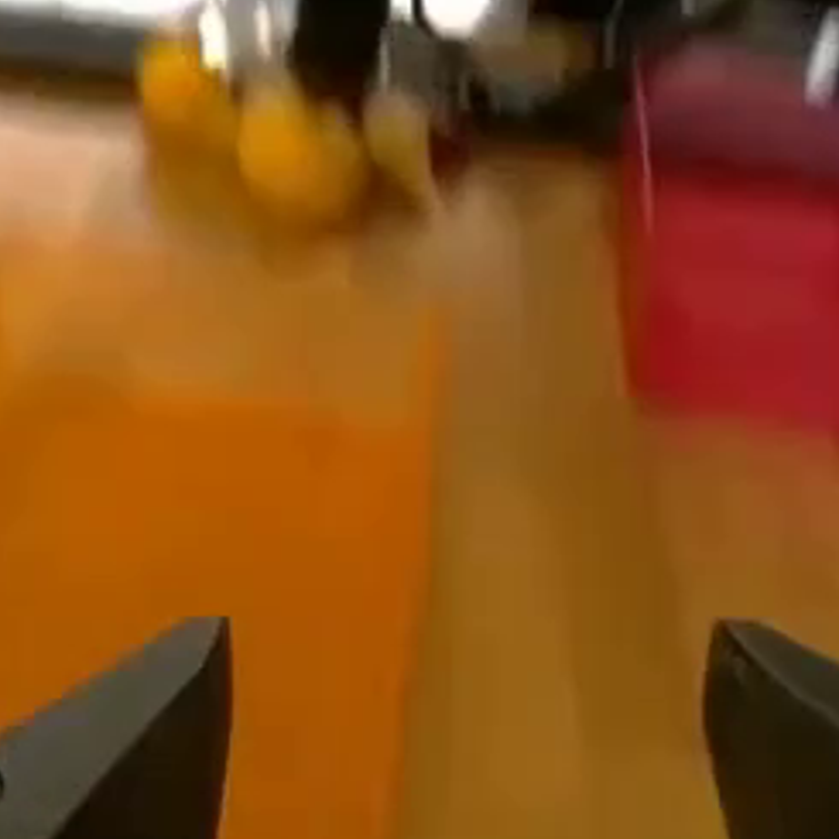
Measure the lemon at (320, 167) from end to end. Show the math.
True size ~ 7.6 cm
Endpoints: (240, 128), (366, 190)
Size in pixels = sqrt((366 - 240)**2 + (190 - 128)**2) = 140 px
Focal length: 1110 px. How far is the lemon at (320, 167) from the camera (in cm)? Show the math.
Depth = focal length * true size / size in pixels = 1110 * 7.6 / 140 = 60.3 cm
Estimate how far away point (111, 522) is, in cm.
42.3
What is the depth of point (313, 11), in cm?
62.9
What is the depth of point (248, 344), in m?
0.511
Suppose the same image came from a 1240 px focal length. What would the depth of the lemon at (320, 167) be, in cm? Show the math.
Depth = focal length * true size / size in pixels = 1240 * 7.6 / 140 = 67.3 cm
